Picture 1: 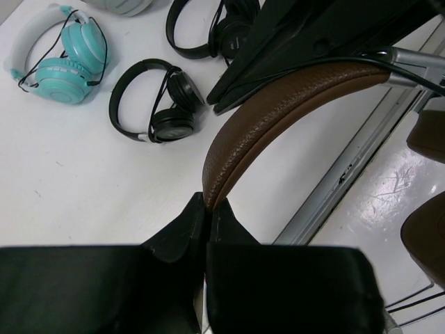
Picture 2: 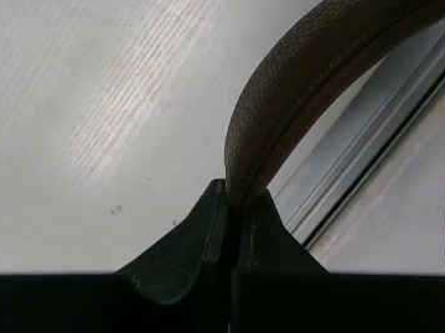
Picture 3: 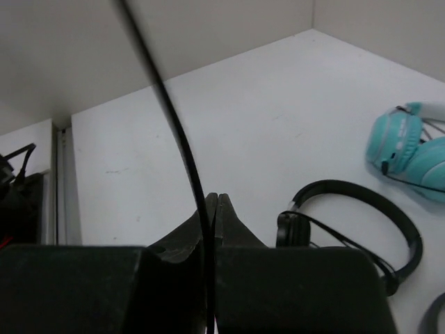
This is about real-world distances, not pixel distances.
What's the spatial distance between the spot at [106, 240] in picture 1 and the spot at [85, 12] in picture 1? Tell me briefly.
Approximately 0.45 m.
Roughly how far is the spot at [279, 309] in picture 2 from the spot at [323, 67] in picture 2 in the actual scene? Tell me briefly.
My estimate is 0.08 m.
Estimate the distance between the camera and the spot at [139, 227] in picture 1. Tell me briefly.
Roughly 0.45 m from the viewpoint.
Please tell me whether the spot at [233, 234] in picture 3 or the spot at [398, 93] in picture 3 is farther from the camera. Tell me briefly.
The spot at [398, 93] in picture 3 is the farther one.
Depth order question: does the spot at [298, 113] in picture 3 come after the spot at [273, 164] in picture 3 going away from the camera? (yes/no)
Yes.
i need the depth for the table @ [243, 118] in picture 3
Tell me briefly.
Approximately 0.53 m.
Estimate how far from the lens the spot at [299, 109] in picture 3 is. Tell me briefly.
Roughly 0.52 m.
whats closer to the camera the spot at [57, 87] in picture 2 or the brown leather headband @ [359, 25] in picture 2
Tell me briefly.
The brown leather headband @ [359, 25] in picture 2, I think.
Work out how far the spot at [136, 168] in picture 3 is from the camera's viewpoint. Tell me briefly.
The spot at [136, 168] in picture 3 sits about 0.48 m away.
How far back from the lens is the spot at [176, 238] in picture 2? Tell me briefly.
The depth is 0.10 m.
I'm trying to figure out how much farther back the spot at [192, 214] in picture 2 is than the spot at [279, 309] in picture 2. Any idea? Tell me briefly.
0.09 m.
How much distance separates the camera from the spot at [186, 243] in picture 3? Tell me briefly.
Around 0.08 m.
